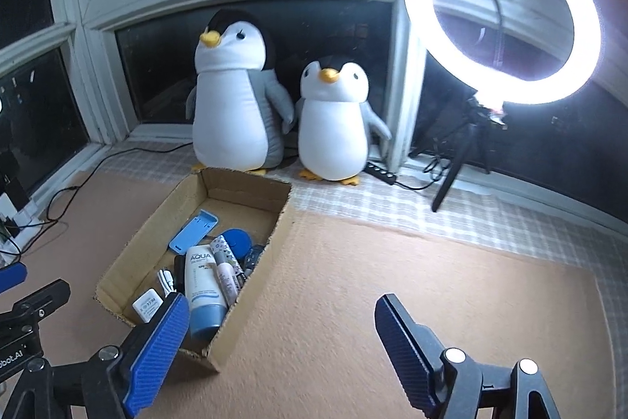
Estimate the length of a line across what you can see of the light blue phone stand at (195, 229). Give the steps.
Physical size ≈ 8.1 cm
Edges: (174, 252), (212, 213)
Apparent size = √((212 − 174)² + (252 − 213)²) = 54 px
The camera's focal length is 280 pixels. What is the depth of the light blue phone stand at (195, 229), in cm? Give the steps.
Distance from the camera = focal length × physical size ÷ apparent size = 280 × 8.1 ÷ 54 = 42.0 cm
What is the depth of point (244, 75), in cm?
40.1
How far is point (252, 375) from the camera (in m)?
0.27
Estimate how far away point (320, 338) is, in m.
0.29
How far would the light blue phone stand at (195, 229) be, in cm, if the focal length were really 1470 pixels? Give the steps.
Distance from the camera = focal length × physical size ÷ apparent size = 1470 × 8.1 ÷ 54 = 220.5 cm
